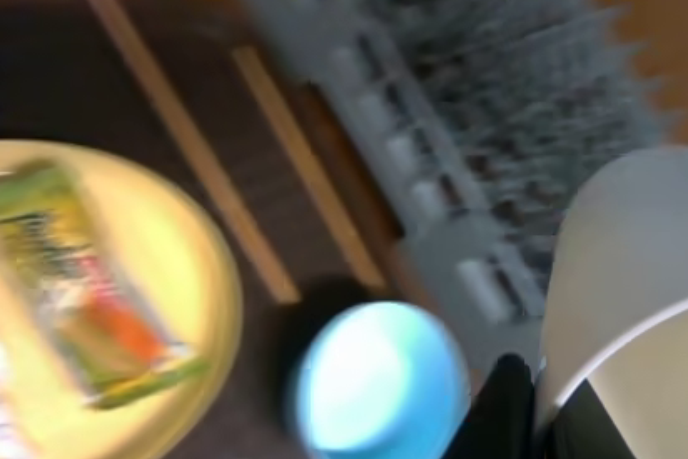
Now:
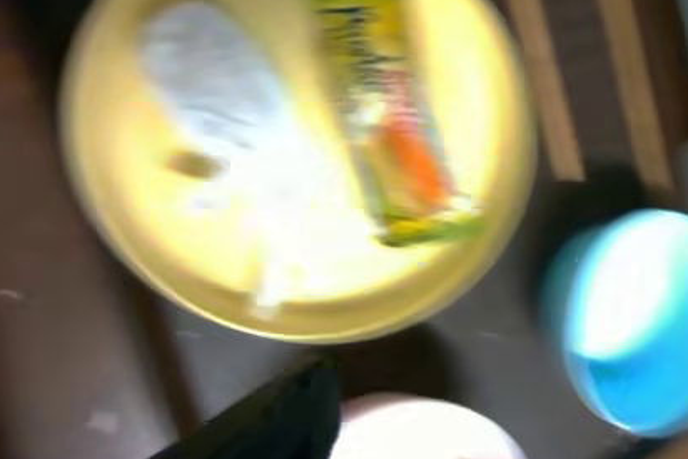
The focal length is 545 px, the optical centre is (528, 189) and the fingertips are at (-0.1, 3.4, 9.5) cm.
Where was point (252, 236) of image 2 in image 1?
out of view
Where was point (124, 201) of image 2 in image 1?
out of view
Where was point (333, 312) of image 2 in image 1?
out of view
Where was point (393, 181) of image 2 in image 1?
[100, 351]
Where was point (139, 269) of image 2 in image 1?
out of view
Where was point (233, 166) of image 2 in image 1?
out of view
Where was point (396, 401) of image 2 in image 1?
out of view
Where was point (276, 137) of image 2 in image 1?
out of view
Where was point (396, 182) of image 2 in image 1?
[104, 351]
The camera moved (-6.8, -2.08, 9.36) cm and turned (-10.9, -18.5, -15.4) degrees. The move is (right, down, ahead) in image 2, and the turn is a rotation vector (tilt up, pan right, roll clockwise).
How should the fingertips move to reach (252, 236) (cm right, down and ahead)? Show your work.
Same point in image 1: out of view, so can't triangulate
Depth ≈ 23.4 cm
Right of the camera = (x - centre x) * depth / focal length = (252 - 528) * 23.4 / 545 = -11.9 cm
Down from the camera = (y - centre y) * depth / focal length = (236 - 189) * 23.4 / 545 = 2.0 cm
Offset = (right, down, depth) - fingertips = (-11.9, 2.0, 23.4) - (-0.1, 3.4, 9.5) = (-11.8, -1.4, 13.9) cm
Between the fingers? no
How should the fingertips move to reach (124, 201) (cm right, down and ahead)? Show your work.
Same point in image 1: out of view, so can't triangulate
Depth ≈ 20.2 cm
Right of the camera ≈ -15.2 cm
Down from the camera ≈ 0.4 cm
Offset = (right, down, depth) - fingertips = (-15.2, 0.4, 20.2) - (-0.1, 3.4, 9.5) = (-15.1, -3.0, 10.7) cm
Between the fingers? no
